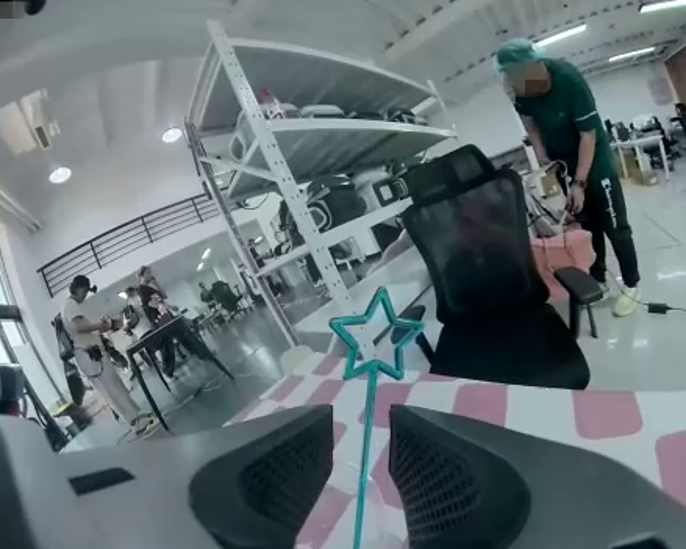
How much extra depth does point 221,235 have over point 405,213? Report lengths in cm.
513.1 centimeters

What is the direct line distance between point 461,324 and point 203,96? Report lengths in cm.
156.0 centimeters

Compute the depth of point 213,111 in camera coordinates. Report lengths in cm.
97.3 centimeters

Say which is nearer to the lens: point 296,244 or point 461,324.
point 461,324

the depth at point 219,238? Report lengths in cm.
609.5 centimeters

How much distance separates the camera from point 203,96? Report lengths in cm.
87.8 centimeters

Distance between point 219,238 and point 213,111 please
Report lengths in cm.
581.3 centimeters

